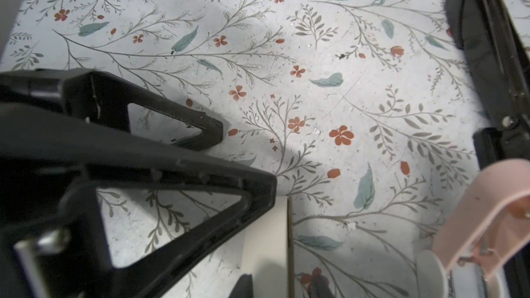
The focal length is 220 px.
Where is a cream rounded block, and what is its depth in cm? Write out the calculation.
Position in the image: (266, 245)
Edges: (241, 267), (287, 267)
Size in pixels = 287 - 241 = 46 px
True size: about 2.2 cm
Distance = focal length * true size / size in pixels = 220 * 2.2 / 46 = 10.5 cm
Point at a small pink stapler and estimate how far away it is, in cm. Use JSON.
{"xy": [514, 217], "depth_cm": 9.3}
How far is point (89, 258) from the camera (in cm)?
6.1
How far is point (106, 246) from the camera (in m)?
0.07
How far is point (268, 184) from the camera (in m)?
0.09
